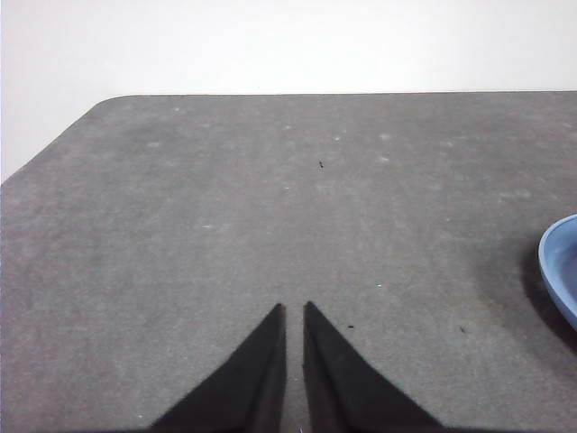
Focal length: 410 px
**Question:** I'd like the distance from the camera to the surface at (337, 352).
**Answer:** That's 0.090 m.

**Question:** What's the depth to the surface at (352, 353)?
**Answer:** I'd say 0.091 m.

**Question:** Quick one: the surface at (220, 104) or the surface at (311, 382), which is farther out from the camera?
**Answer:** Looks like the surface at (220, 104).

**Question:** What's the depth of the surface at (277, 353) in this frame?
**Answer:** 0.096 m, roughly.

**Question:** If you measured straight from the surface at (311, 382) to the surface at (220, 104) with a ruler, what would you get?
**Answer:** Estimated: 0.617 m.

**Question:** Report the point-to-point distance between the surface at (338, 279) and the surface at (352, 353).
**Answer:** That's roughly 0.221 m.

